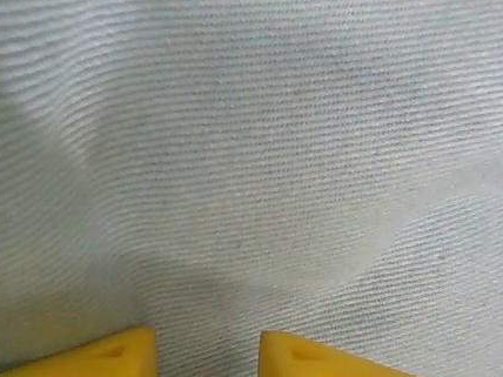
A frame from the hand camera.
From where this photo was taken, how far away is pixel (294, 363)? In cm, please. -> 7.6
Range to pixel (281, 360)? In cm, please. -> 7.7
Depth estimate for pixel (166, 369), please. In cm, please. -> 10.5
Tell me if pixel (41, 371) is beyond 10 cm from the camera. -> No
